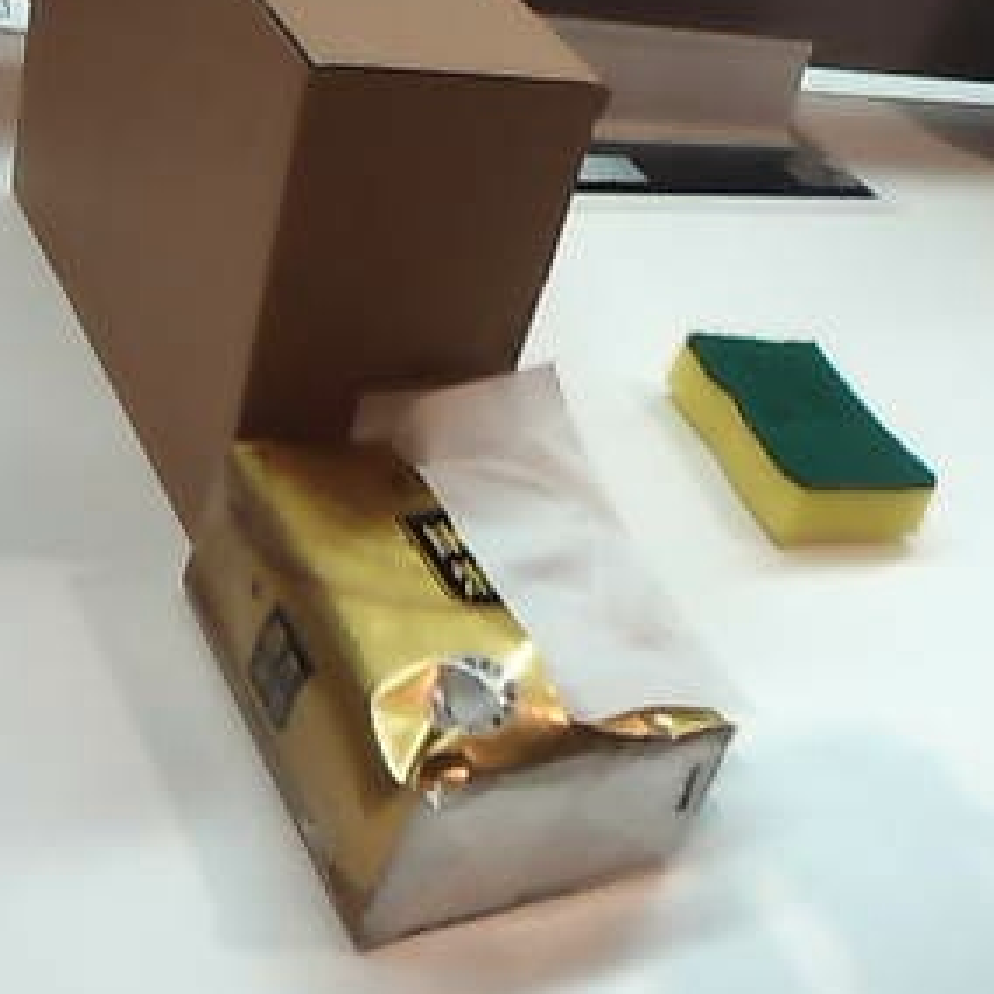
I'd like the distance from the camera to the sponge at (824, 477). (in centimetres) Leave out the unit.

60.2

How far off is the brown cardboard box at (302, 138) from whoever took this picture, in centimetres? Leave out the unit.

41.1

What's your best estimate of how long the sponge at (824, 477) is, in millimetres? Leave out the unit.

116

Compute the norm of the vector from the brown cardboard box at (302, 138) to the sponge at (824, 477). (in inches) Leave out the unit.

10.5

